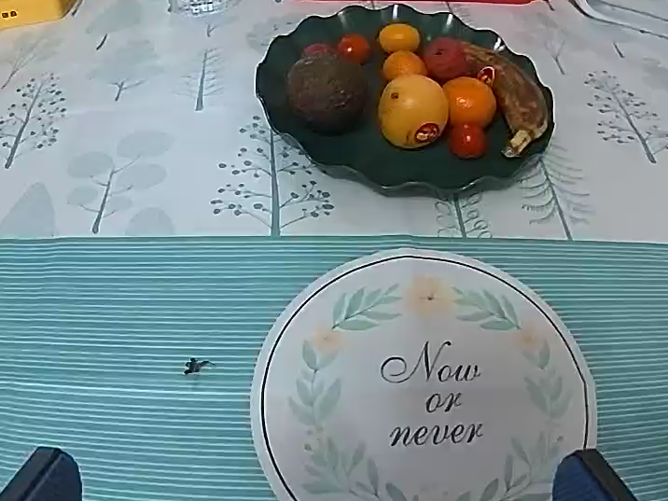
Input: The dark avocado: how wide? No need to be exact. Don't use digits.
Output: fifty-seven millimetres
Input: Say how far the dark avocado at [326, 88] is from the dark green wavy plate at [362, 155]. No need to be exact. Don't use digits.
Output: fifty-seven millimetres
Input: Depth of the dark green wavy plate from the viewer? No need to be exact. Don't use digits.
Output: four hundred eleven millimetres
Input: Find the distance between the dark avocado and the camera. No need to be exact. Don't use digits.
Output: three hundred eighty-four millimetres
